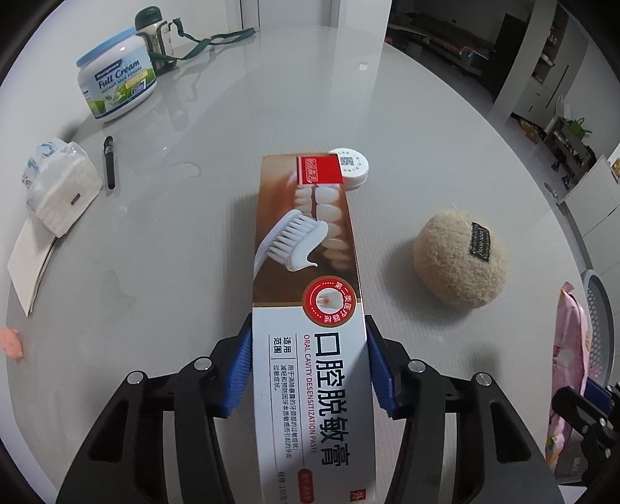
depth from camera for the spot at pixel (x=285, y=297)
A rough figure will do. ~107mm
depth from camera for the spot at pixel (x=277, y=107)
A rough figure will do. ~243mm
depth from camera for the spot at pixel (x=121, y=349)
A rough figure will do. ~126mm
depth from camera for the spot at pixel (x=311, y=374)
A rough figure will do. ~91mm
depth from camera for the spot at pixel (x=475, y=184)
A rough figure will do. ~207mm
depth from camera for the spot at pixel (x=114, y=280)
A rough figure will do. ~147mm
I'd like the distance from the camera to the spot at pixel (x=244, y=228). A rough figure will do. ~170mm
